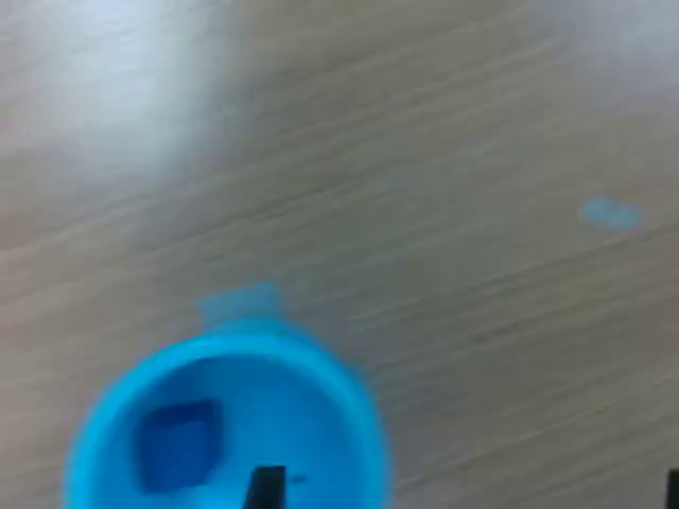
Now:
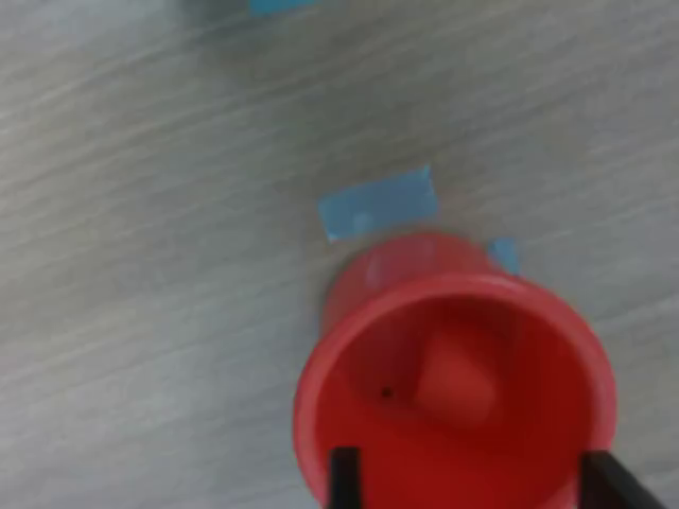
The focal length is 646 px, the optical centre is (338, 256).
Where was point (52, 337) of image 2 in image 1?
out of view
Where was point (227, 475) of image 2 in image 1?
out of view
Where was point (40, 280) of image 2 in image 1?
out of view
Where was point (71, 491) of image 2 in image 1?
out of view
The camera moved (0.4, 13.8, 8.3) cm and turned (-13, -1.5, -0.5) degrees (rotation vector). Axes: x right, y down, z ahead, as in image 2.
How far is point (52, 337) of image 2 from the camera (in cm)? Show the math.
Match in image 1: out of view, so can't triangulate
Depth ≈ 25.9 cm
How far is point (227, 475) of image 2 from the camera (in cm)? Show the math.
Match in image 1: out of view, so can't triangulate
Depth ≈ 28.1 cm
